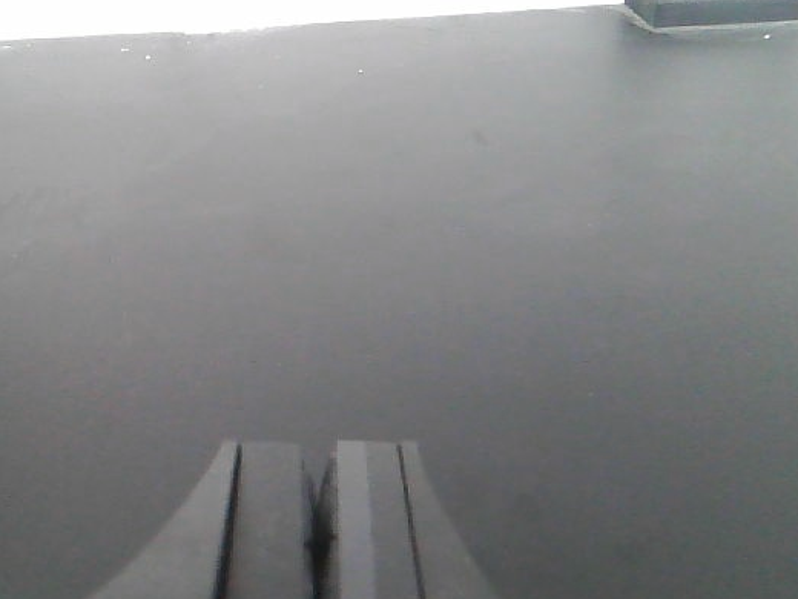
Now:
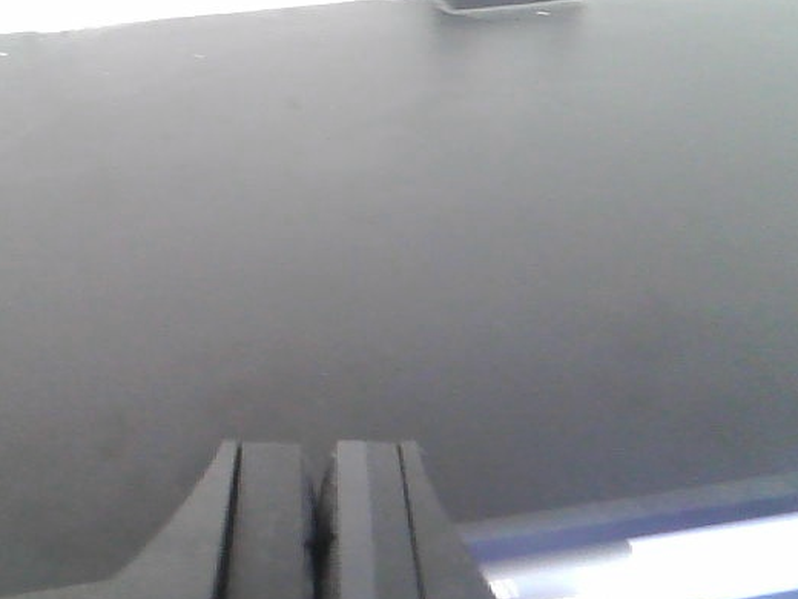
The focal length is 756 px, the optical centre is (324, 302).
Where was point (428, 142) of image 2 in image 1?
[666, 199]
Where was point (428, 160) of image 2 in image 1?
[673, 225]
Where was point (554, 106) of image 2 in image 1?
out of view
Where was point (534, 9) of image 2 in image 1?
[751, 31]
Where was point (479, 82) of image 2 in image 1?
[711, 121]
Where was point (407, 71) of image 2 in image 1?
[615, 102]
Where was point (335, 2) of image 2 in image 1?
[505, 11]
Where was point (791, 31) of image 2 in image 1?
out of view
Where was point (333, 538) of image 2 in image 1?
on the gripper
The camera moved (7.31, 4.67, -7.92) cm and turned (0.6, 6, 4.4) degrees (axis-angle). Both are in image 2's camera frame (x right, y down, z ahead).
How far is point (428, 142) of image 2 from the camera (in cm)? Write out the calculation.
Match in image 1: (666, 199)
Lens distortion: small
Without the rotation = (666, 199) rotated by (-0.6, -6, -4.4) degrees = (566, 189)
Parallax in x = 566 - 428 = 138 px
Pixels from centre = 566 - 324 = 242 px
Depth = (focal length * move right - pixels from centre * move ahead) / parallax = (756 * 7.31 - 242 * (-7.92)) / 138 = (5526.36 - (-1916.64)) / 138 = 7443 / 138 = 53.9 cm
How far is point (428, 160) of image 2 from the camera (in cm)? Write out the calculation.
Match in image 1: (673, 225)
Lens distortion: small
Without the rotation = (673, 225) rotated by (-0.6, -6, -4.4) degrees = (575, 213)
Parallax in x = 575 - 428 = 147 px
Pixels from centre = 575 - 324 = 251 px
Depth = (focal length * move right - pixels from centre * move ahead) / parallax = (756 * 7.31 - 251 * (-7.92)) / 147 = (5526.36 - (-1987.92)) / 147 = 7514.28 / 147 = 51.1 cm
